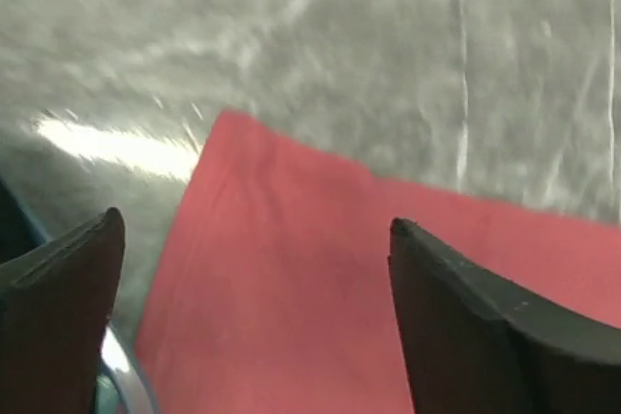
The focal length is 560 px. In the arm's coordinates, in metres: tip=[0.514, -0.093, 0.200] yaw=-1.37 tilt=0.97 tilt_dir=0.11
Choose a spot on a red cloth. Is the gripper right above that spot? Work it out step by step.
Red cloth: pixel (271, 355)
Spot straight below the gripper: (229, 219)
Error right in the image ≈ 0.026 m
Error up in the image ≈ -0.079 m
Image right, in the arm's axes = (cos(yaw), sin(yaw)) = (cos(-1.37), sin(-1.37)) = (0.199, -0.980)
Image up, in the arm's axes = (-sin(yaw), cos(yaw)) = (0.980, 0.199)
Move = error right * image right + error up * image up = 0.026 * (0.199, -0.980) + (-0.079) * (0.980, 0.199) = (-0.072, -0.041) m
Goal = tip + move = (0.514, -0.093) + (-0.072, -0.041) = (0.442, -0.134) m
Length of the move = sqrt((-0.072)^2 + (-0.041)^2) = 0.083 m
Lined up (within 0.02 m)? 0.083 >= 0.02, so no
